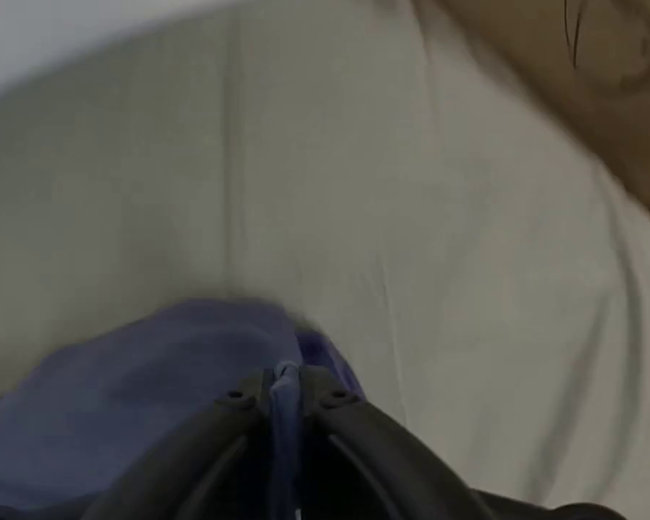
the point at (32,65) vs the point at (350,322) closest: The point at (350,322)
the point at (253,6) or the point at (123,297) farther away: The point at (253,6)
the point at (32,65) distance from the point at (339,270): 58.2cm
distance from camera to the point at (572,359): 23.9cm
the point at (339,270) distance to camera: 28.1cm
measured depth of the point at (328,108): 36.1cm
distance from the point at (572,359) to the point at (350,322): 15.0cm
